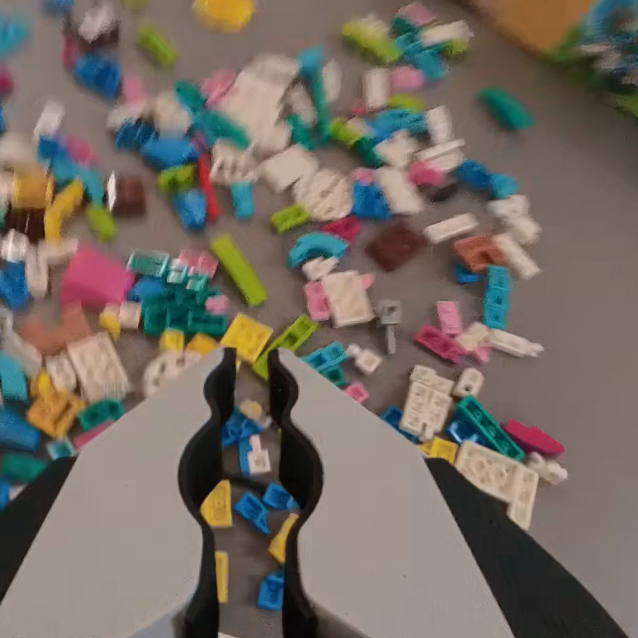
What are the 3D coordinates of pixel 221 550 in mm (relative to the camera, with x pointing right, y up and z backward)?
(-35, -82, -182)

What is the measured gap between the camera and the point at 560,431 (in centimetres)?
24.2

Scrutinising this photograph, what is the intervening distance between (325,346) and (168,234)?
8.4 centimetres

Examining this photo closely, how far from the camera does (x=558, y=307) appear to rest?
276 mm

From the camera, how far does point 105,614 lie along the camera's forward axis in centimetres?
6.2

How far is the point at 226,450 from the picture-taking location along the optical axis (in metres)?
0.20

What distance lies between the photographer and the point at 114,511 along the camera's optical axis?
0.08 meters

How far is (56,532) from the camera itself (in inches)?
2.90

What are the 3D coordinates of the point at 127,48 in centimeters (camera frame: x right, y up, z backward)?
(-10.1, 13.4, -29.9)

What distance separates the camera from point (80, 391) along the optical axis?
19.9 centimetres

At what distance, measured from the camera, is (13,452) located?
0.18 m

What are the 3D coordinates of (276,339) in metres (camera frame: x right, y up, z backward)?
(-0.019, -0.011, -0.225)

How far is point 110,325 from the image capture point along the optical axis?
209mm
